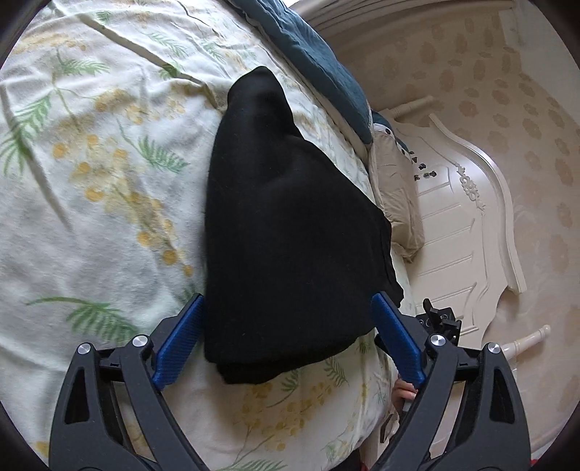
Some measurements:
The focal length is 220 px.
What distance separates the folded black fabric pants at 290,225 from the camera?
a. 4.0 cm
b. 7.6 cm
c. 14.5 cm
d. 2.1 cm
c. 14.5 cm
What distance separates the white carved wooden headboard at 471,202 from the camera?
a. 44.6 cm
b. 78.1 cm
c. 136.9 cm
b. 78.1 cm
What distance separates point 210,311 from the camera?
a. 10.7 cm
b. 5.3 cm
a. 10.7 cm
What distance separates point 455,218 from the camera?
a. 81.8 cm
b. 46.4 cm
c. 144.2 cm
a. 81.8 cm
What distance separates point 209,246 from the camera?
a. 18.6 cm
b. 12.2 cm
b. 12.2 cm
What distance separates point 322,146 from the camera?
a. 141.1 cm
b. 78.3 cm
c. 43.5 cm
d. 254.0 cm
c. 43.5 cm
